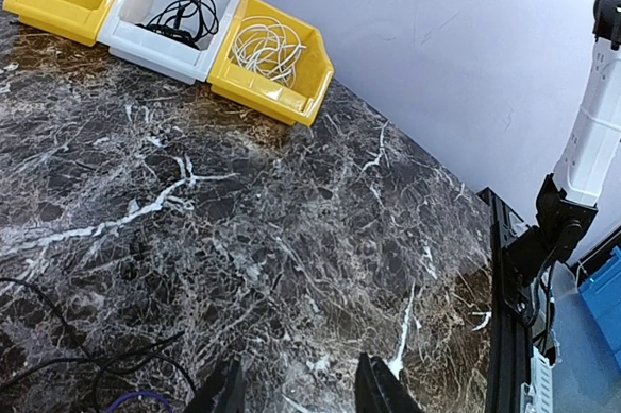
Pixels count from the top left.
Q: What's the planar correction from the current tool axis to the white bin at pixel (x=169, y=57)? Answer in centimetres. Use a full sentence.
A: In the tool frame, pointing the fingers straight at the white bin at pixel (x=169, y=57) calls for a shift of 12.3 centimetres to the left and 6.5 centimetres up.
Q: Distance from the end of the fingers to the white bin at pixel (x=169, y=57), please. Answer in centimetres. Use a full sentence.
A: The separation between the fingertips and the white bin at pixel (x=169, y=57) measures 31.6 centimetres.
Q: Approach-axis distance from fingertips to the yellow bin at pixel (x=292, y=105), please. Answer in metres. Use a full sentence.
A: Projected onto the approach axis, the distance from the fingertips to the yellow bin at pixel (x=292, y=105) comes to 0.311 metres.
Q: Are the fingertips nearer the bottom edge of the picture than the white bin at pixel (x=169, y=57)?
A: Yes.
